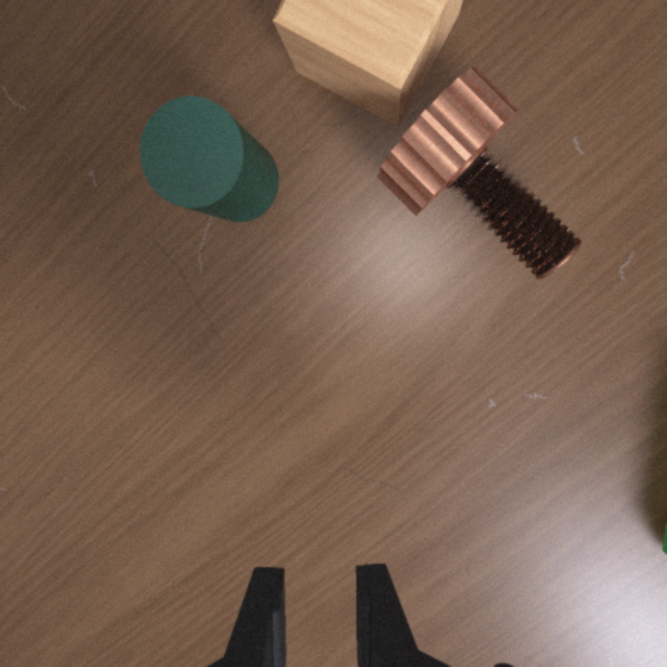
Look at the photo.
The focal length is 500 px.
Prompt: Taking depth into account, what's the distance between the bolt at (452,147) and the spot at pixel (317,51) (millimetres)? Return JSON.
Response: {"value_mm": 44}

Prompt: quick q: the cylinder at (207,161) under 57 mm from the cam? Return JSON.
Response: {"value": false}

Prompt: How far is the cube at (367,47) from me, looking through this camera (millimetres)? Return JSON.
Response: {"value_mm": 125}

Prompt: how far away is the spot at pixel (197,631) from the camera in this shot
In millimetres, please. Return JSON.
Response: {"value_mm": 193}

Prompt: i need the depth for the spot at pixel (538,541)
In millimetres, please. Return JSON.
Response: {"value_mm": 174}

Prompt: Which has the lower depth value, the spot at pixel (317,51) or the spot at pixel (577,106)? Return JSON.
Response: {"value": "spot at pixel (317,51)"}

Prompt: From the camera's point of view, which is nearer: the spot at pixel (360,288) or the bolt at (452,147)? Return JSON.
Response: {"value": "bolt at (452,147)"}

